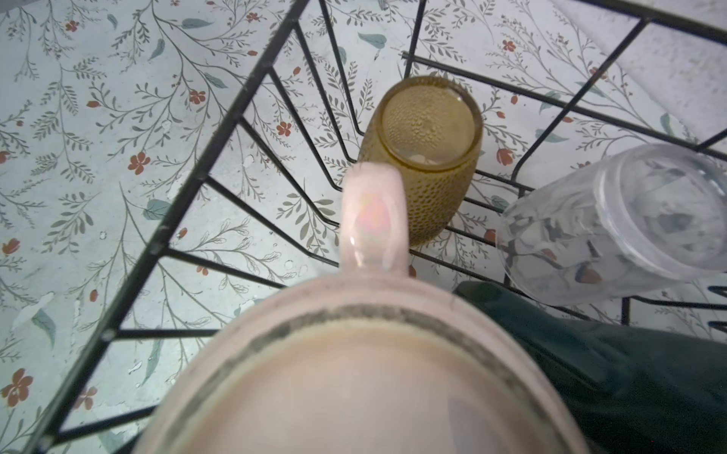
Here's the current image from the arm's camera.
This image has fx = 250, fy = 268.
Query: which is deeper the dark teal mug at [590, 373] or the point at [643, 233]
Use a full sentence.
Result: Of the dark teal mug at [590, 373] and the point at [643, 233], the one with the larger depth is the point at [643, 233].
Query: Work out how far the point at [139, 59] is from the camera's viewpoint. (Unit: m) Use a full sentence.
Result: The distance from the camera to the point at [139, 59] is 0.253 m.
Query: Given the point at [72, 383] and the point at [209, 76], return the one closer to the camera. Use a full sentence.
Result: Of the point at [209, 76] and the point at [72, 383], the one nearer the lens is the point at [72, 383].
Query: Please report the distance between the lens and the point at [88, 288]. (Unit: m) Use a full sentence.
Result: In this image, the depth of the point at [88, 288] is roughly 0.190 m.
